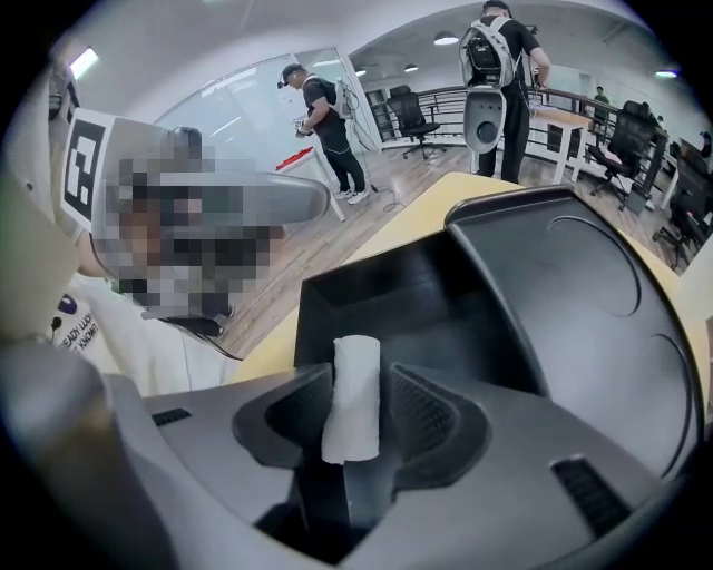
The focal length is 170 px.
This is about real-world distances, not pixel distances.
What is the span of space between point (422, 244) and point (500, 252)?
0.061m

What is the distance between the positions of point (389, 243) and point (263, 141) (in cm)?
297.2

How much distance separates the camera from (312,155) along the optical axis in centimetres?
125.4

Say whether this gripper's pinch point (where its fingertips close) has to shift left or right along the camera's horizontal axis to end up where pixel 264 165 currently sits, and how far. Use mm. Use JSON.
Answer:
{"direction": "left", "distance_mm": 1442}

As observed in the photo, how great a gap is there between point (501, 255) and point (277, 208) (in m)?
0.136

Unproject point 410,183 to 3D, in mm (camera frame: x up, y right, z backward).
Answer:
(1186, 597, -1765)

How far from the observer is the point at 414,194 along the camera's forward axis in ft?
5.243

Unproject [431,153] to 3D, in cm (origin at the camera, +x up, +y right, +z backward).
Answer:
(204.2, 112.2, -212.4)

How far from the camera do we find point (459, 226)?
107 millimetres

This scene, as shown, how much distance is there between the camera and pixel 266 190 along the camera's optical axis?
0.081 meters

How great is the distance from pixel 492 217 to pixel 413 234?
125mm

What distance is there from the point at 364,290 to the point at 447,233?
8.9cm

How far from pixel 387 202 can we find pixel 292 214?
183.8 centimetres

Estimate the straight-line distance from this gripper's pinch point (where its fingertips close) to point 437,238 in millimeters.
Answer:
117

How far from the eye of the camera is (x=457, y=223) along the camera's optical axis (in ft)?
0.358

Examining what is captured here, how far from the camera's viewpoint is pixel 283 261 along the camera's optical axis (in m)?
1.776

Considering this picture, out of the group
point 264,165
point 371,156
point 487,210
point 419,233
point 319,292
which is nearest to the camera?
point 487,210

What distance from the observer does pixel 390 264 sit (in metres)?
0.145

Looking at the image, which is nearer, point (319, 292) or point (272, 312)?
point (319, 292)

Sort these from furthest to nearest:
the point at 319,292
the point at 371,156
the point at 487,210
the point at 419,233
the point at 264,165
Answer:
the point at 371,156, the point at 264,165, the point at 419,233, the point at 319,292, the point at 487,210

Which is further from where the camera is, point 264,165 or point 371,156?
point 371,156

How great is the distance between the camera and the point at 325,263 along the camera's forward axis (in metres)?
1.476

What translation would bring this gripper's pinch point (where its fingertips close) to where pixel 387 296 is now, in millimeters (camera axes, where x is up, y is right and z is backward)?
(41, 34, -58)

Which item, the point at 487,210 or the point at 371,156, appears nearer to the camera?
the point at 487,210

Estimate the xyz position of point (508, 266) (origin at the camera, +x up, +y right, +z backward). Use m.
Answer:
(0.010, 0.085, -0.078)

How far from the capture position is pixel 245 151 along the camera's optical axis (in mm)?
1832

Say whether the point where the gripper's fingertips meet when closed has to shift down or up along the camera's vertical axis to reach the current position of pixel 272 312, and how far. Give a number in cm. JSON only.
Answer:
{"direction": "down", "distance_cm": 18.8}
